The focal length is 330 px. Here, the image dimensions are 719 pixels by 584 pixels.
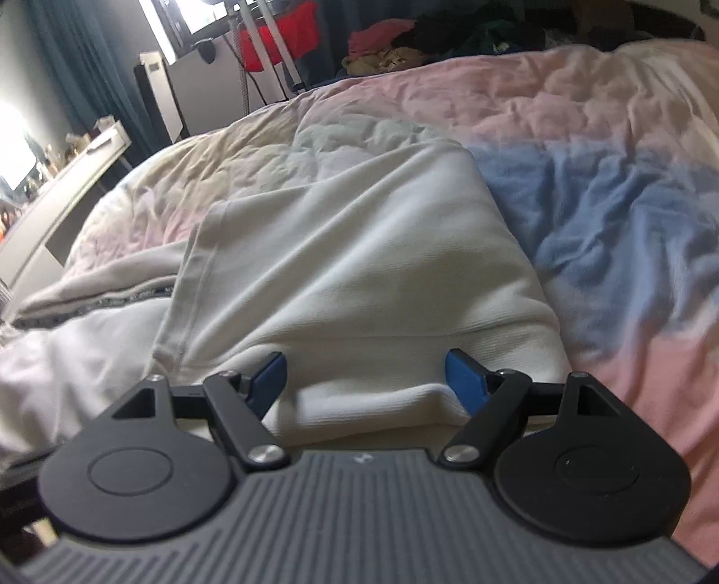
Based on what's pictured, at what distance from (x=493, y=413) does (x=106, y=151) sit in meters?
1.915

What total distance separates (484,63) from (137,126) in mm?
1878

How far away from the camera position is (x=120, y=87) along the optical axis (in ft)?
4.032

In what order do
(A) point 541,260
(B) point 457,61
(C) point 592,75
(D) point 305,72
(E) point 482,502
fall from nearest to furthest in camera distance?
(E) point 482,502, (A) point 541,260, (C) point 592,75, (B) point 457,61, (D) point 305,72

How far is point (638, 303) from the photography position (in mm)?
163

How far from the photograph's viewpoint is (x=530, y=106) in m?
0.313

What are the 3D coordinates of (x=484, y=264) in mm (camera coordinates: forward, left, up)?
(145, -54, 8)

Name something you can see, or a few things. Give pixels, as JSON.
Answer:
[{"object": "white desk", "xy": [68, 189]}, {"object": "jacket", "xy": [342, 252]}]

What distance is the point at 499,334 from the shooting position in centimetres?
13.2

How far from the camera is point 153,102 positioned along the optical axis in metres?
0.770

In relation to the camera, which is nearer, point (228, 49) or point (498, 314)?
point (498, 314)

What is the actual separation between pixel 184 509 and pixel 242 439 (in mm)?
23

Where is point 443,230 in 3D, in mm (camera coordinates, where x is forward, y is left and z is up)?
(155, -37, 25)

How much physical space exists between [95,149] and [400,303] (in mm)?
1824

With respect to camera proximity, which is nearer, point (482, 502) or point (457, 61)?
point (482, 502)

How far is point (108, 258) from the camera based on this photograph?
0.355 meters

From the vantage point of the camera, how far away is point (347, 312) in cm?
14.0

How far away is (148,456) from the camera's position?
1.91 inches
